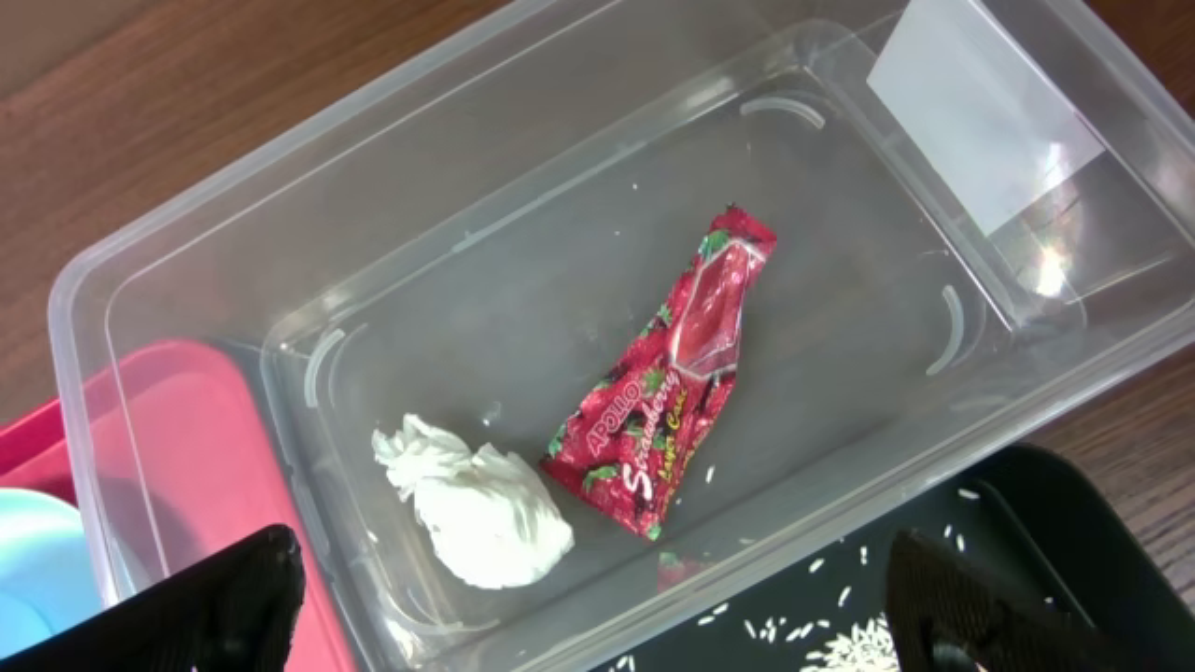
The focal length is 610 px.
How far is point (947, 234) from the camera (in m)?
0.254
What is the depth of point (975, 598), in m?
0.073
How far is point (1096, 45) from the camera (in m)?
0.162
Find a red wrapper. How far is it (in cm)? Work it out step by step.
Pixel: (624, 445)
Opposite edges: (595, 507), (743, 214)
Apparent span = √((743 - 595)² + (507 - 214)²) = 328 px
Real span ≈ 13.4 cm
Depth = focal length · real span / apparent span = 610 · 13.4 / 328 = 24.9 cm
